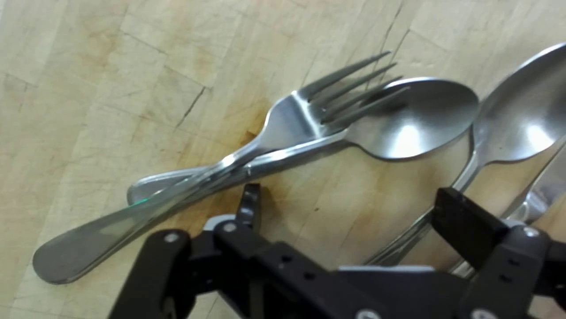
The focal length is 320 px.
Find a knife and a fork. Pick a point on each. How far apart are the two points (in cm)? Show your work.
Knife: at (548, 181), depth ~ 16.7 cm
Fork: at (289, 122), depth ~ 14.9 cm
Offset across the image ~ 13.7 cm
Depth offset = 16.7 - 14.9 = 1.8 cm
Straight-line distance = sqrt(offset across the image**2 + depth offset**2) = sqrt(13.7**2 + 1.8**2) = 13.8 cm
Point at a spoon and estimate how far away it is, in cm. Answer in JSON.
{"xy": [521, 119], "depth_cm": 15.8}
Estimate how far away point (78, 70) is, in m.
0.148
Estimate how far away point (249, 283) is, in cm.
9.7
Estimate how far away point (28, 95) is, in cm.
14.8
